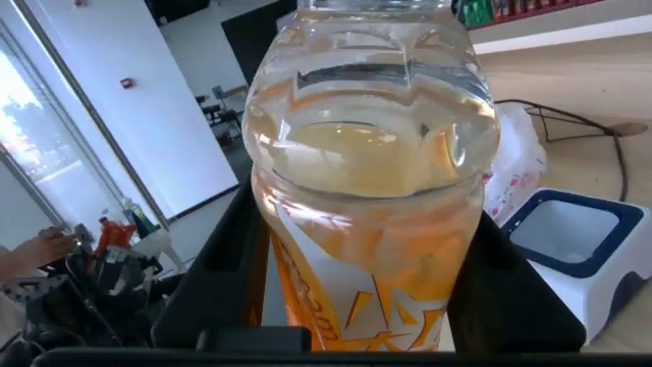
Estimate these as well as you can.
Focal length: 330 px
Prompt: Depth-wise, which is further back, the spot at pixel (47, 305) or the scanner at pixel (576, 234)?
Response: My answer is the spot at pixel (47, 305).

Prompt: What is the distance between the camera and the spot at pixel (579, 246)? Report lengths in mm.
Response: It's about 286 millimeters away.

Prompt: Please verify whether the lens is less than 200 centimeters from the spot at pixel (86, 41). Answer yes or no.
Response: No

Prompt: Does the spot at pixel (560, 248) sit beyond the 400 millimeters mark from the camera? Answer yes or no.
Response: No

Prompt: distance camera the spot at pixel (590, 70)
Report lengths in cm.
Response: About 56.1 centimeters.

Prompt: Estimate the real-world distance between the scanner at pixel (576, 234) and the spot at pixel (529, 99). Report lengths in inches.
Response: Roughly 19.8 inches.

